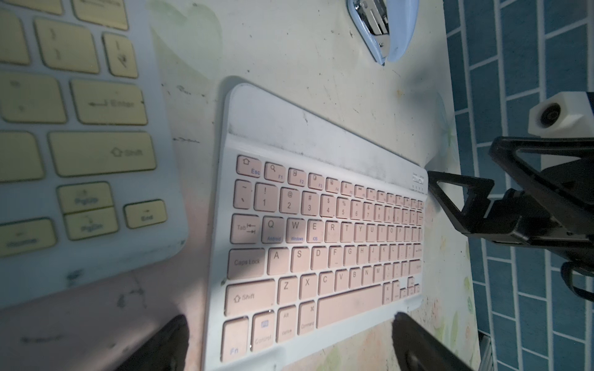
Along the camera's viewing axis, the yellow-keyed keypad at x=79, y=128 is 7 cm out.
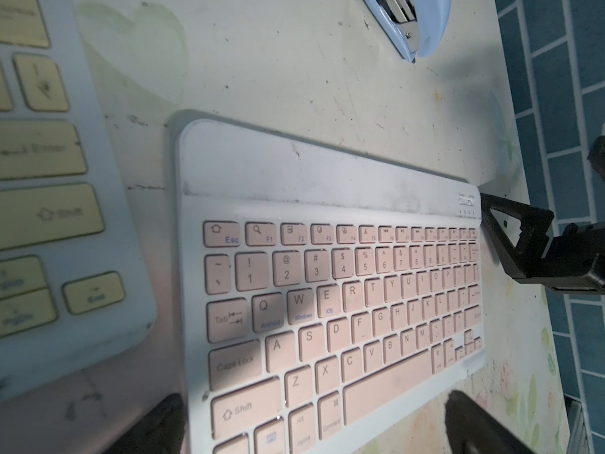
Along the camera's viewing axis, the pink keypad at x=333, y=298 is 13 cm out.
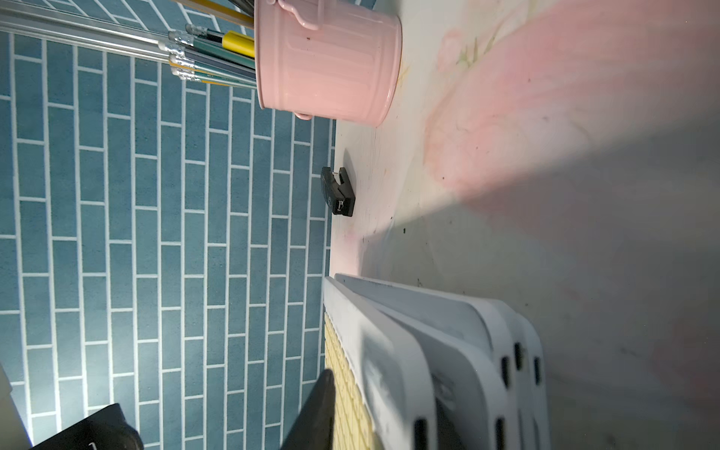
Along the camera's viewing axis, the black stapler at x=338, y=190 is 36 cm out.
